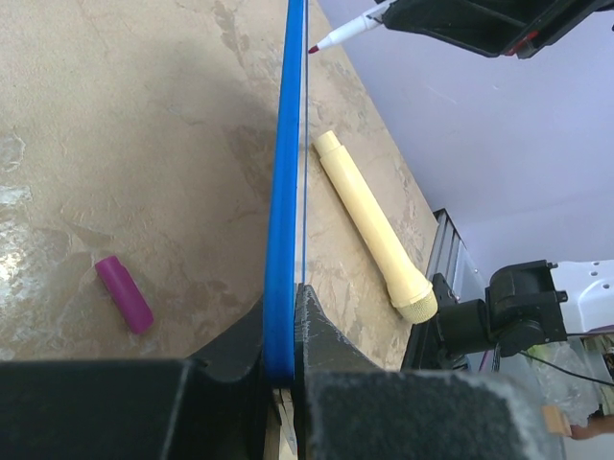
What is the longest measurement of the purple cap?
1.7 inches

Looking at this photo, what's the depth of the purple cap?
7.4 inches

